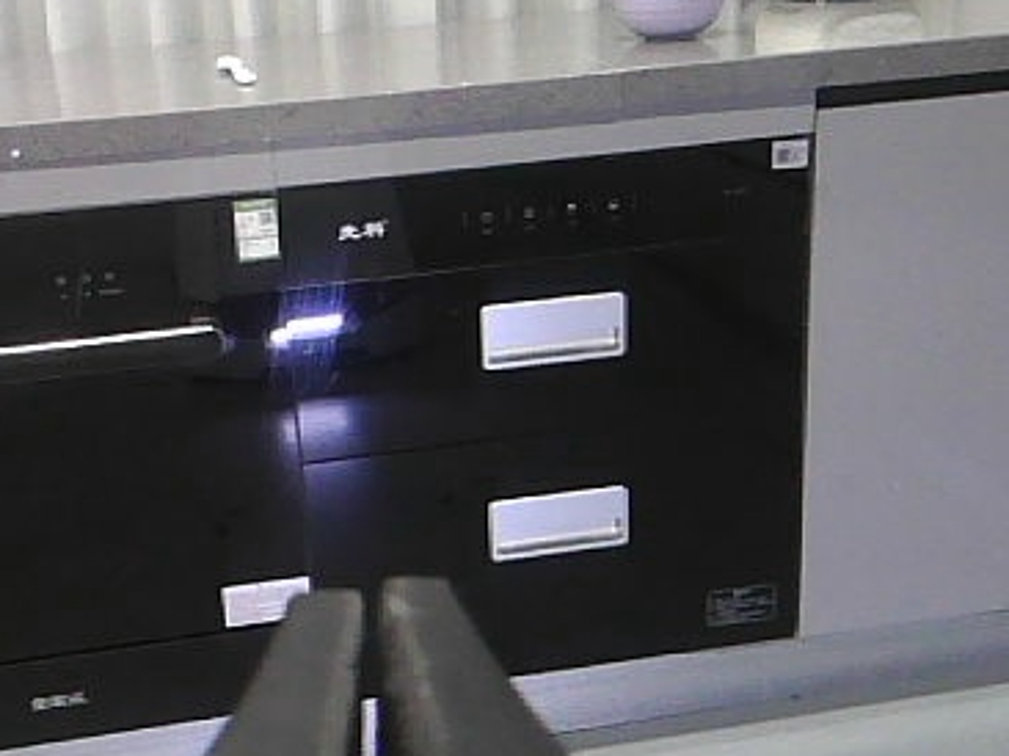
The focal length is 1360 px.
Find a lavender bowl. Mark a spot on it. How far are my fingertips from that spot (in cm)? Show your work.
Where the fingertips would meet: at (365, 670), depth ~ 12.0 cm
Lavender bowl: at (671, 9), depth ~ 154.5 cm
Forward = object depth - fingertip depth = 154.5 - 12.0 = 142.5 cm
Right of the fingertips ~ 34.8 cm
Down from the fingertips ~ -39.1 cm
Straight-line distance = sqrt(forward**2 + right**2 + down**2) = sqrt(142.5**2 + 34.8**2 + (-39.1)**2) = 151.8 cm
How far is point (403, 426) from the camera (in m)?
1.491
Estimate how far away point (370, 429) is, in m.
1.486
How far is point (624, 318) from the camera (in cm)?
149.3
